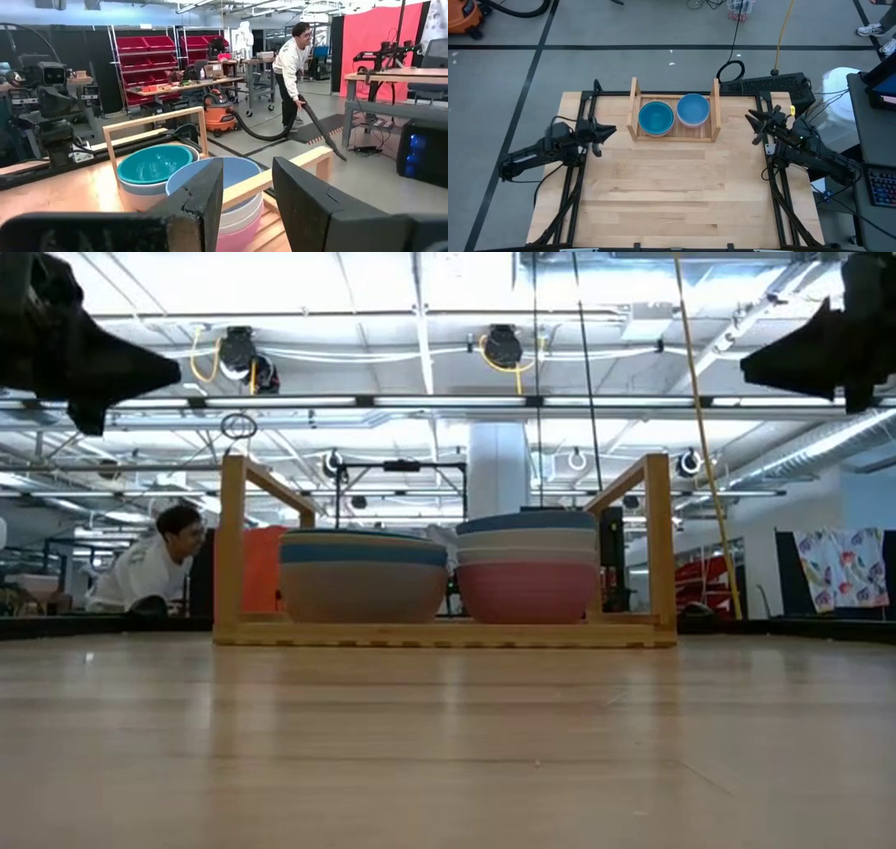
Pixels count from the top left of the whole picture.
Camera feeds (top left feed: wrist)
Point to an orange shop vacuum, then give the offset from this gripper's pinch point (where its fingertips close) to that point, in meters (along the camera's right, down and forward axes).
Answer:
(221, 112), offset (-0.072, -0.235, 3.075)

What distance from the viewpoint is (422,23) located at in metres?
3.635

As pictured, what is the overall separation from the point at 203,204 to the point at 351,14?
17.400 ft

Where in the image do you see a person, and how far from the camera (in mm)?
(294, 59), 2614 mm

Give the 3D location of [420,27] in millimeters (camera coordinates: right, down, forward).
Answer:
(3203, -1638, 3663)

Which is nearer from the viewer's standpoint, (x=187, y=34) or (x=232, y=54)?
(x=232, y=54)

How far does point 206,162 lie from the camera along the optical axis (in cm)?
41.5

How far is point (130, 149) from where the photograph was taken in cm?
76.0

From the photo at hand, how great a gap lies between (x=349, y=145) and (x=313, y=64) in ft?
12.349

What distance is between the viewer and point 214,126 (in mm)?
3197

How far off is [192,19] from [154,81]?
216.1cm

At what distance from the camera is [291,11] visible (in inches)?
205.78

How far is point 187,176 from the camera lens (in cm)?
39.2

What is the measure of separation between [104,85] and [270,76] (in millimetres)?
3108

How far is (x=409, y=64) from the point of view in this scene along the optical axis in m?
3.183

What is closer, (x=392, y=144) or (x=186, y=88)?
(x=392, y=144)

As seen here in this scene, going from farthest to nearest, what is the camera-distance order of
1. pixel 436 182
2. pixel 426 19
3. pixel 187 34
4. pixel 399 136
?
pixel 187 34 > pixel 426 19 > pixel 399 136 > pixel 436 182

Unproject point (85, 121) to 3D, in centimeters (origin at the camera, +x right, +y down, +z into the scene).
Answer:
(-203.3, -9.2, 327.0)

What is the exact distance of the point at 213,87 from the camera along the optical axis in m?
3.662
